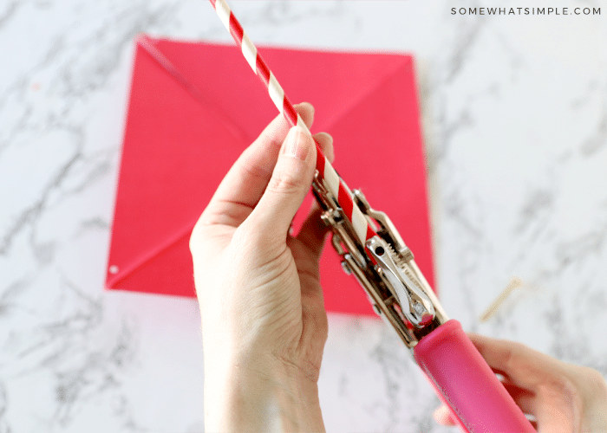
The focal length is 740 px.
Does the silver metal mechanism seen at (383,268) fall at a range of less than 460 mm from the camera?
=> yes
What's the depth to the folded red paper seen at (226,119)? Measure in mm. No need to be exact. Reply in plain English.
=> Maybe 423 mm.
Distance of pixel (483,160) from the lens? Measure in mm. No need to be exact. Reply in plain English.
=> It's roughly 437 mm from the lens.
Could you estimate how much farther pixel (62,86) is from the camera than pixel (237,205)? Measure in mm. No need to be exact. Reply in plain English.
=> 74 mm more distance.
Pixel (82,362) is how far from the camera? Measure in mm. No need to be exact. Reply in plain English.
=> Approximately 416 mm.
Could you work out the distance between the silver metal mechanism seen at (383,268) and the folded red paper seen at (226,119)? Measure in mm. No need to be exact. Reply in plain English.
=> Roughly 150 mm.
